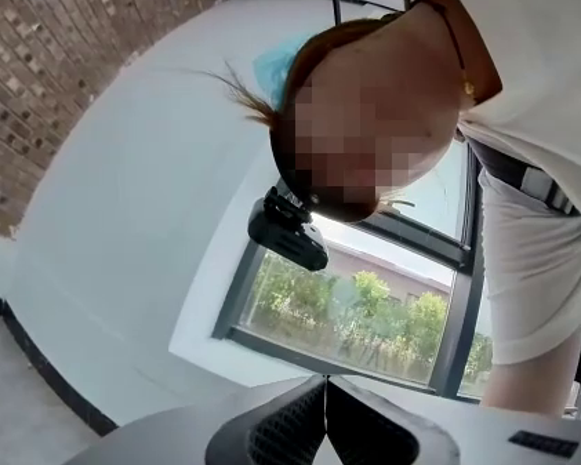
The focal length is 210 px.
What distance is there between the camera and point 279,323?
0.80 meters

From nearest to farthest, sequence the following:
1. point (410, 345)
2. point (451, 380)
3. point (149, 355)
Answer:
1. point (149, 355)
2. point (451, 380)
3. point (410, 345)

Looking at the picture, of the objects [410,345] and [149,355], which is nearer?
[149,355]

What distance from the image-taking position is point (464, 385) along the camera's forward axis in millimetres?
579

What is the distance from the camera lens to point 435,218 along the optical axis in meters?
0.86

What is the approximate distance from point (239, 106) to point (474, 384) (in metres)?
1.53

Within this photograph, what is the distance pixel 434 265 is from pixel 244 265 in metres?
0.84

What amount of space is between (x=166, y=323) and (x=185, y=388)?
16.4 centimetres

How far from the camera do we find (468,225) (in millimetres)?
800

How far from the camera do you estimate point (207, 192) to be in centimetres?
56.7

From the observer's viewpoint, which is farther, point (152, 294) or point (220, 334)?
point (220, 334)

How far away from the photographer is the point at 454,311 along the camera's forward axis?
693 millimetres

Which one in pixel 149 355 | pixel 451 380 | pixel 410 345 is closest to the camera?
pixel 149 355

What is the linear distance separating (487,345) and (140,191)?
1.56 m

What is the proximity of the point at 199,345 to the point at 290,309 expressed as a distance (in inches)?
15.46

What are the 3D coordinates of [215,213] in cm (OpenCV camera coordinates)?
(-19.2, -5.2, 54.2)

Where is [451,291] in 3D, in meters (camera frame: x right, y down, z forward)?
(0.752, 0.256, 0.766)

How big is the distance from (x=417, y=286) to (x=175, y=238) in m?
0.94

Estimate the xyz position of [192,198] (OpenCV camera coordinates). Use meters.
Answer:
(-0.267, -0.099, 0.564)

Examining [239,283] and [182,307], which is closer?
[182,307]

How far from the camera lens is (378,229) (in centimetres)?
84.6

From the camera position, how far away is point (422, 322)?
742 millimetres

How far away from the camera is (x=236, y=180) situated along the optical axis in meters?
0.57
